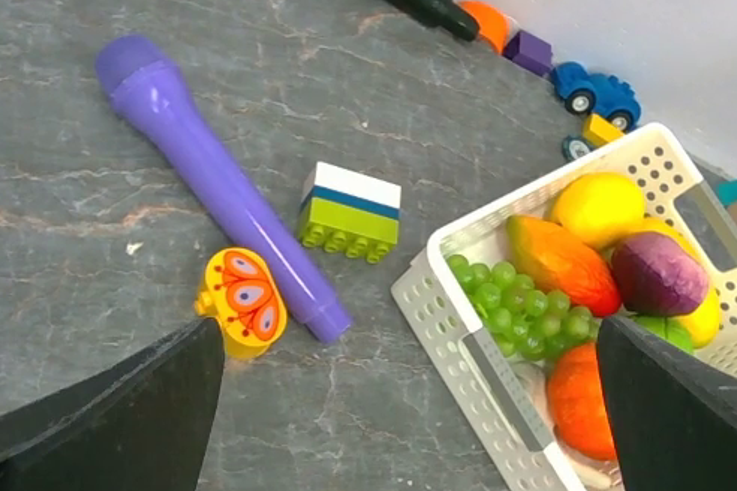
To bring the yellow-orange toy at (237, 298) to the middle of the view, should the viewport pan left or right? Left.
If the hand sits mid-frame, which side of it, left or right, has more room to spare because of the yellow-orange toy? Right.
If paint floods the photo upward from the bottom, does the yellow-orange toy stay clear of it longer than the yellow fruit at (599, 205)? No.
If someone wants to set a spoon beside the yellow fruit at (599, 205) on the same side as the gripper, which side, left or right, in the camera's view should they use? Left.
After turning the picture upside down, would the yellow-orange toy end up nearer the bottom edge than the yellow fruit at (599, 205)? No.
